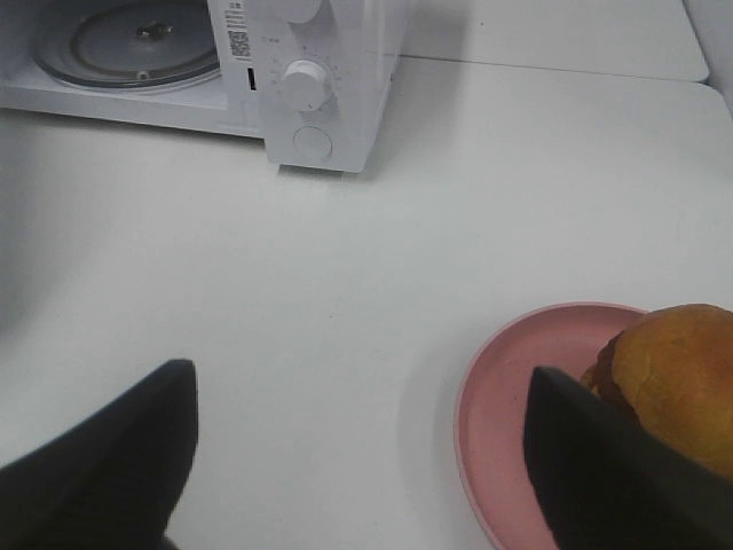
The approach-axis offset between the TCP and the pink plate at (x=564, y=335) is 257 mm.
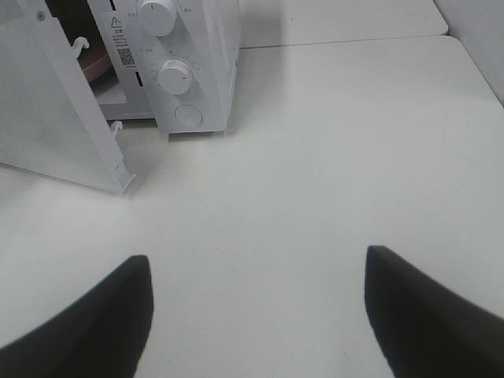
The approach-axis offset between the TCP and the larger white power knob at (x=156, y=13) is 340 mm.
